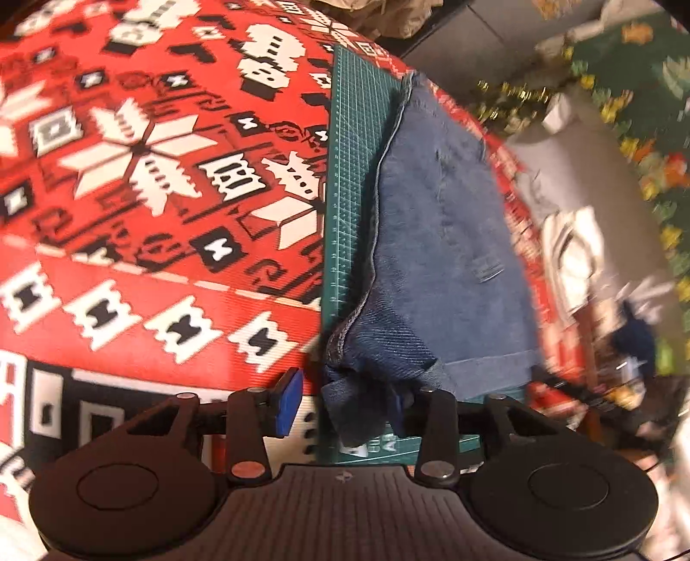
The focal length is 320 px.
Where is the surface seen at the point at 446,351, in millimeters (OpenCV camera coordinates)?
(76, 37, 225)

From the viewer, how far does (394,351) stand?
16.5cm

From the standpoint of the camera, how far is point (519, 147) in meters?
1.263

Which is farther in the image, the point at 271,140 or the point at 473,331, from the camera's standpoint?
the point at 473,331

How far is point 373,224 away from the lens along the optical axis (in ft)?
0.704

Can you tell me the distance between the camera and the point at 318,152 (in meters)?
0.222

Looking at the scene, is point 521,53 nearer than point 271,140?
No

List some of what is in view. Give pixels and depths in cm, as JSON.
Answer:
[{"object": "red tablecloth", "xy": [151, 172], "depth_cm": 14.3}, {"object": "green cutting mat", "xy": [349, 194], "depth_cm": 22.5}]

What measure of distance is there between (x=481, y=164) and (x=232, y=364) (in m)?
0.368

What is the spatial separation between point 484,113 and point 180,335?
1586 millimetres

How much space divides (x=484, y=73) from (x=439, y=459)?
5.920ft

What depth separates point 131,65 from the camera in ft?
0.464

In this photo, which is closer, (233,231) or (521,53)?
(233,231)

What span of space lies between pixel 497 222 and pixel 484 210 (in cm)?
2.8

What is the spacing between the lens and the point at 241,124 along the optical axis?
187mm

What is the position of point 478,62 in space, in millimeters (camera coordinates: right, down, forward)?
(671, -1188, 1160)

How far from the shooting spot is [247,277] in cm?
16.5

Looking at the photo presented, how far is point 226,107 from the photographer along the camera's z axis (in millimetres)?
183
